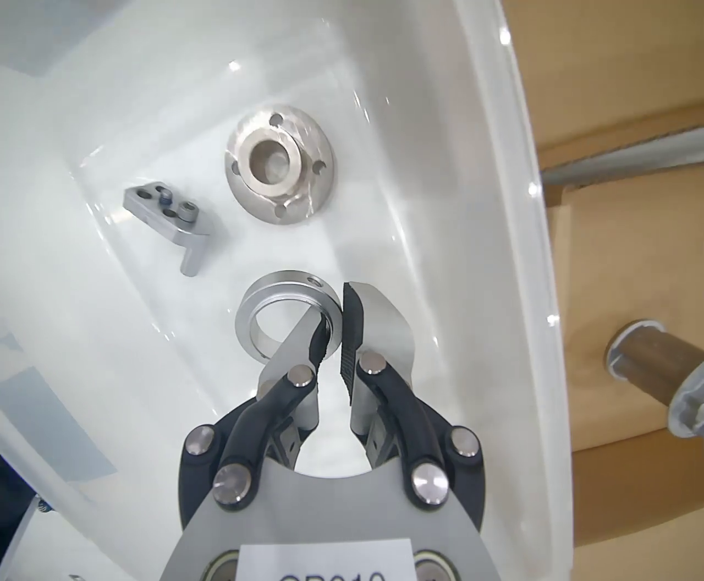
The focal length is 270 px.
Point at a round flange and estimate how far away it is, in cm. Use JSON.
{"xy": [242, 176], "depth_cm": 13.5}
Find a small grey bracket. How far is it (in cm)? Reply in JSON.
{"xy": [165, 215], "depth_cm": 13.7}
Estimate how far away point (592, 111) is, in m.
0.13
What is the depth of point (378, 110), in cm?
13.3
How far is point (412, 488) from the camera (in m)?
0.06
